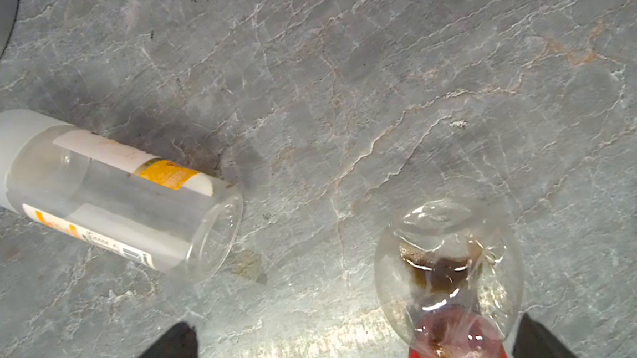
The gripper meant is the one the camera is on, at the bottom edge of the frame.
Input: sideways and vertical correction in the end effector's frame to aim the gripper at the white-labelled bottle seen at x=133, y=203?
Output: Left 4.8 in; down 1.7 in
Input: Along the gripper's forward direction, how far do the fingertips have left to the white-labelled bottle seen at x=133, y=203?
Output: 4.3 in
